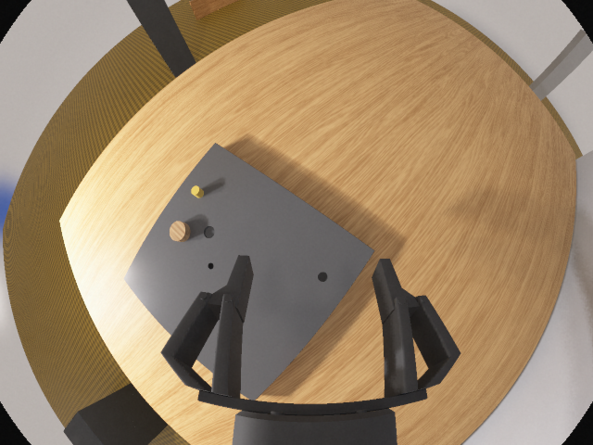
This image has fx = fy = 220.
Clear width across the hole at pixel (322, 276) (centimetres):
1cm
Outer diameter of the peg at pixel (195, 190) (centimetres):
1cm
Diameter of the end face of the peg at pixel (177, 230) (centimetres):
2cm
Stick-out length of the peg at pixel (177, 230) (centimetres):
1cm
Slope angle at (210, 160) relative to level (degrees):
0 degrees
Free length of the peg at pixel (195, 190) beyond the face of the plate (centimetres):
1cm
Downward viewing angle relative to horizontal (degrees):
79 degrees
